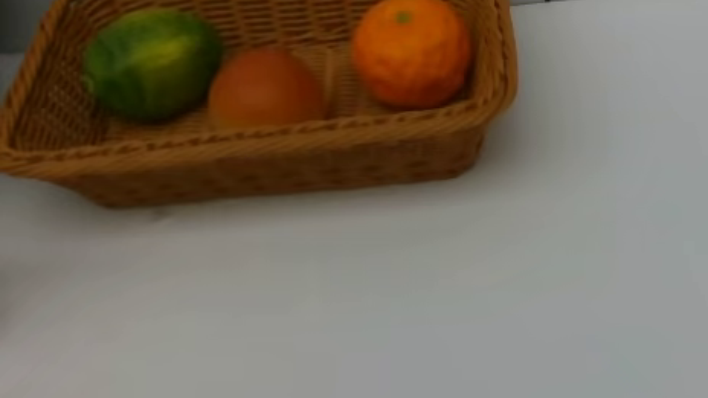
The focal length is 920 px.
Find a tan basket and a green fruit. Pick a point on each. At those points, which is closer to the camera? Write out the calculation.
Tan basket: pixel (302, 2), depth ≈ 65.8 cm
Green fruit: pixel (154, 61), depth ≈ 57.0 cm
Depths: 57.0 < 65.8
Closer: green fruit
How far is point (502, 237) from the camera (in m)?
0.54
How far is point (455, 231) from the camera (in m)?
0.54
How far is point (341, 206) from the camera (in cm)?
56.5
